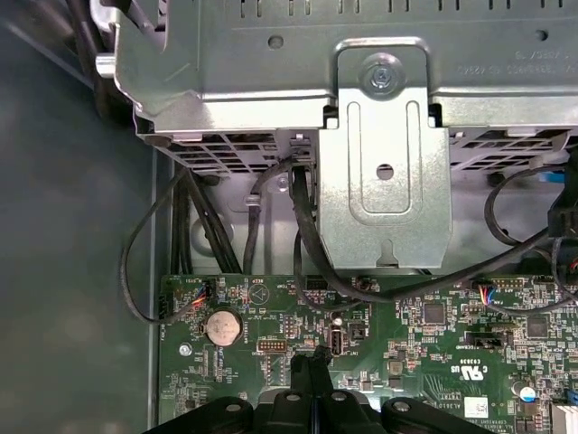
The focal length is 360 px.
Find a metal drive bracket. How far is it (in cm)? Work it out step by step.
Location: (384, 160)
Endpoints: (382, 39), (385, 265)
Span in pixels = sqrt((385 - 382)^2 + (265 - 39)^2) = 226 px
Real span ≈ 8.7 cm
Depth = focal length * real span / span in pixels = 360 * 8.7 / 226 = 13.9 cm
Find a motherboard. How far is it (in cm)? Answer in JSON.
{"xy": [494, 370], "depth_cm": 20.5}
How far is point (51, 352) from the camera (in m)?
0.131
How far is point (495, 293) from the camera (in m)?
0.208
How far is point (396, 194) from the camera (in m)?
0.133
